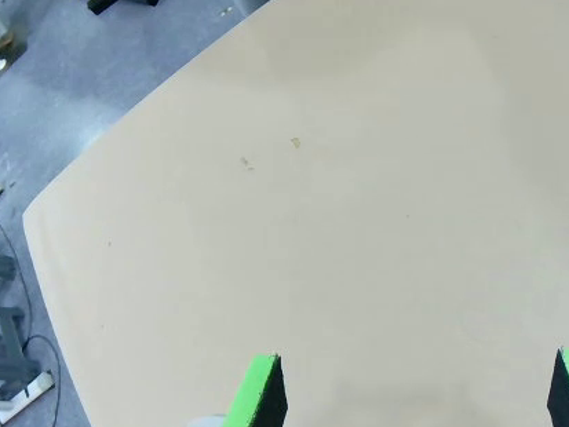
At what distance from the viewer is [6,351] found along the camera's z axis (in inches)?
63.29

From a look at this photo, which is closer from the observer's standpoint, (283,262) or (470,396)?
(470,396)

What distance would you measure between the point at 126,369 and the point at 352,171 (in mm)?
319

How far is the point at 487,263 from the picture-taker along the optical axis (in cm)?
39.7

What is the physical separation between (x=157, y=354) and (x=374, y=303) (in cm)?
23.3

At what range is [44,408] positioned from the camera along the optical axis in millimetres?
1638

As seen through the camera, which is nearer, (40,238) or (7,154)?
(40,238)

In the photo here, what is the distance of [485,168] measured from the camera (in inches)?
16.46

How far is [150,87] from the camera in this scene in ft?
6.018

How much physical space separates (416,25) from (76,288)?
48.9cm

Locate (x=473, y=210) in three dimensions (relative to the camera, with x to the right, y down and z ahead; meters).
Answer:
(0.164, -0.003, 0.413)

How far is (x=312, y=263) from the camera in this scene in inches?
18.04

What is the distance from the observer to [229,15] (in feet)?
5.845

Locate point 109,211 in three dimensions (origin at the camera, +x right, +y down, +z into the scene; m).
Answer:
(-0.210, -0.002, 0.573)

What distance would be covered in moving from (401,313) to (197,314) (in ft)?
0.666

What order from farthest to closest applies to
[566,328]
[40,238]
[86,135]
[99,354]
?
[86,135]
[40,238]
[99,354]
[566,328]

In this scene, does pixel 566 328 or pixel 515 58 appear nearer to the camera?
pixel 566 328

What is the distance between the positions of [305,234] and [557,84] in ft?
0.923

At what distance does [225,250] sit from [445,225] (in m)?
0.216

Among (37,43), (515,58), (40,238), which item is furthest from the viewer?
(37,43)

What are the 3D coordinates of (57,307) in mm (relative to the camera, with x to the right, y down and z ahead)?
(-284, 116, 571)

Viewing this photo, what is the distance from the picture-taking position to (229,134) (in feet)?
1.750

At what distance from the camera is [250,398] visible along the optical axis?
0.115m
